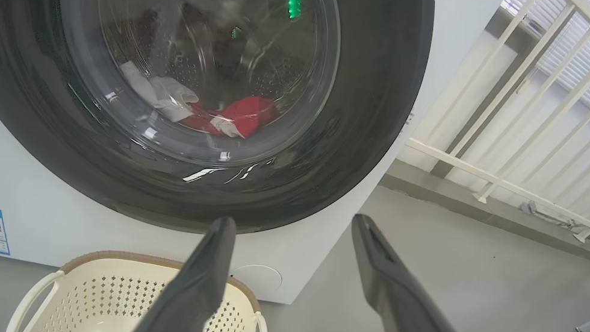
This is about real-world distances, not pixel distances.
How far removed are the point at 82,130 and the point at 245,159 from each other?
0.203m

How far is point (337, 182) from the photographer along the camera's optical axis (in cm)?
40.2

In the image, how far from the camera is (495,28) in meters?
1.318

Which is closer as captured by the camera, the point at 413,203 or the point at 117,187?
the point at 117,187

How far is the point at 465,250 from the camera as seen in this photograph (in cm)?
128.4

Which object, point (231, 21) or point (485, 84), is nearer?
point (231, 21)

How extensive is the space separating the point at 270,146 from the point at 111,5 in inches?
10.47

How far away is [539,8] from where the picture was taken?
1.268 m

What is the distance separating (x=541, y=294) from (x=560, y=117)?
0.943 metres

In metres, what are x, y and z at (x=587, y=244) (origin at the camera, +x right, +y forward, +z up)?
(2.215, 2.018, -0.580)

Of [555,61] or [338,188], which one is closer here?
[338,188]

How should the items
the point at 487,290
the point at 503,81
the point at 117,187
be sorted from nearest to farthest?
the point at 117,187
the point at 487,290
the point at 503,81

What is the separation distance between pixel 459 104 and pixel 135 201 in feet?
5.212

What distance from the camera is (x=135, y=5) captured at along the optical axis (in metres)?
0.390

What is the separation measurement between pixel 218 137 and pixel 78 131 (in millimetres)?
181

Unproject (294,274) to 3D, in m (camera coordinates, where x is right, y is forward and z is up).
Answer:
(-0.001, 0.577, -0.221)

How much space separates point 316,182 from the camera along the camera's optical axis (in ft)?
1.321

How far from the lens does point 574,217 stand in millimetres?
1973

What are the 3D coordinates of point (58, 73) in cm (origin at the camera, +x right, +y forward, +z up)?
(-26.6, 33.8, 10.5)

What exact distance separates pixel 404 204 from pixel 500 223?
0.752 metres

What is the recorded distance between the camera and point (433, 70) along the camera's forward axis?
389 mm

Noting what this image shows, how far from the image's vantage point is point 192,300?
0.229 ft

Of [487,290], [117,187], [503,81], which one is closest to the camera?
[117,187]
